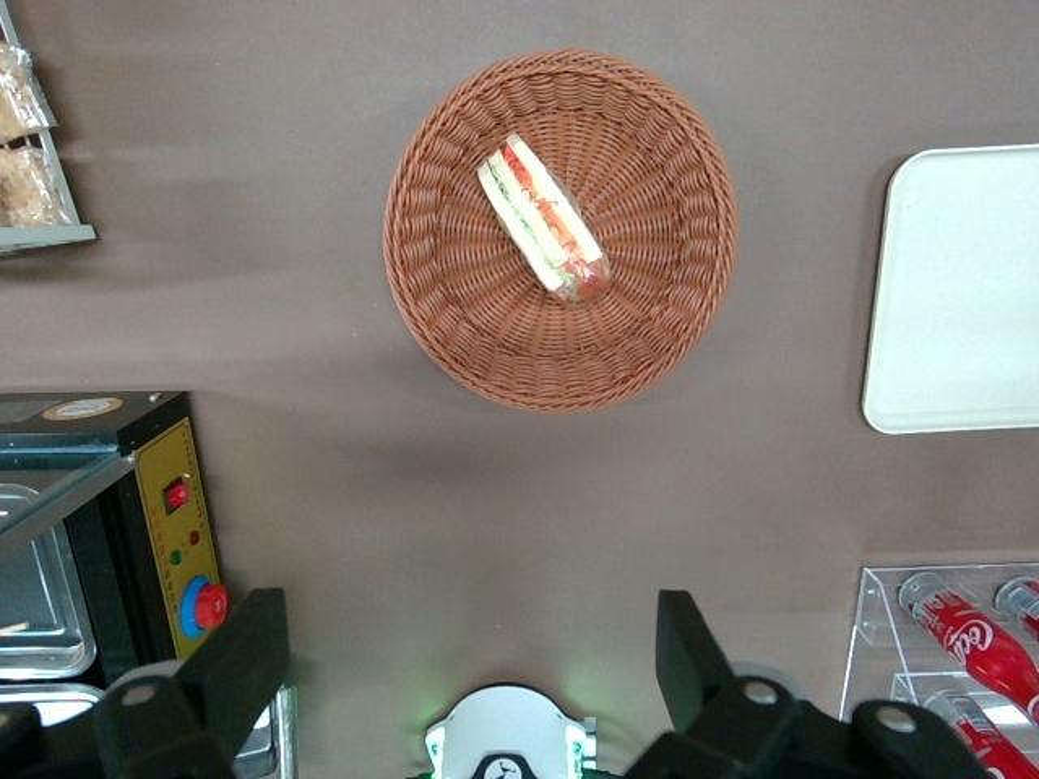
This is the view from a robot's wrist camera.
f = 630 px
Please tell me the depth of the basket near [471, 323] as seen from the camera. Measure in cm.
58.6 centimeters
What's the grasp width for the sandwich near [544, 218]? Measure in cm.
5.2 centimeters
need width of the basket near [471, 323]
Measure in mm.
291 millimeters
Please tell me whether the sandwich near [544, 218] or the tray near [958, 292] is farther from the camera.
the tray
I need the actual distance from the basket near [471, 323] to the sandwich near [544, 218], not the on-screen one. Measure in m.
0.146 meters
